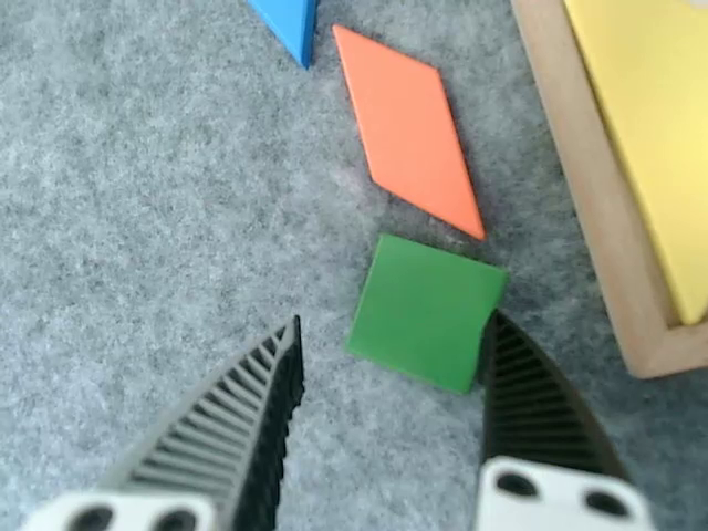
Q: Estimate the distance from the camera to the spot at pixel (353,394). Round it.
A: 15 cm.
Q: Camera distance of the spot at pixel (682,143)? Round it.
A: 12 cm.
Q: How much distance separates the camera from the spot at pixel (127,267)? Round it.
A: 17 cm.
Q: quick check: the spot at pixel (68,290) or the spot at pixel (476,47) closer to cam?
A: The spot at pixel (476,47).
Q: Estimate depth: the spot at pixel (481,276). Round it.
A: 13 cm.
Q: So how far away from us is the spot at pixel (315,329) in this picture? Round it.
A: 15 cm.
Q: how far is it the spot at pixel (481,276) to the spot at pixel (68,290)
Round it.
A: 14 cm.
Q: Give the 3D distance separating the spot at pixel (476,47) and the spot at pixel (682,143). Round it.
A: 6 cm.
